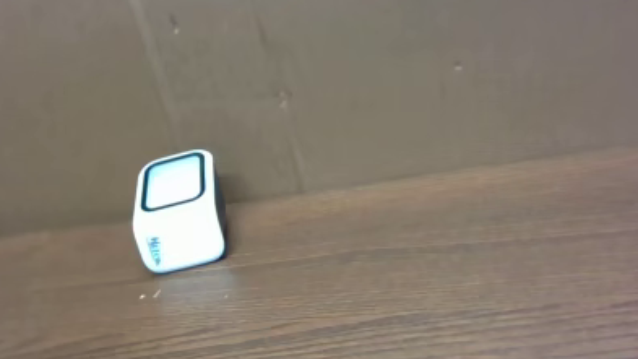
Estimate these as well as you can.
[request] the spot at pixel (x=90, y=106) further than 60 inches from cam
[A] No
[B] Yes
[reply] A
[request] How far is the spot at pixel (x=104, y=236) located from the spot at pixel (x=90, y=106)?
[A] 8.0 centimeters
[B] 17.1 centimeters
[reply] B
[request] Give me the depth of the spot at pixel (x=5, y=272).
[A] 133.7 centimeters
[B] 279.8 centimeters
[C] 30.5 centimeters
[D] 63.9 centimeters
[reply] D
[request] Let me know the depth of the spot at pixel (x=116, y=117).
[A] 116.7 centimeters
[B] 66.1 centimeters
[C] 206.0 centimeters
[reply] B
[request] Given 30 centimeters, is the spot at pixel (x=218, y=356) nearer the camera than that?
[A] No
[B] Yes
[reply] A
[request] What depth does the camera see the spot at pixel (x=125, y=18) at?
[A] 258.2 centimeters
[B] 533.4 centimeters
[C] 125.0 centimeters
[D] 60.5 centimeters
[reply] D
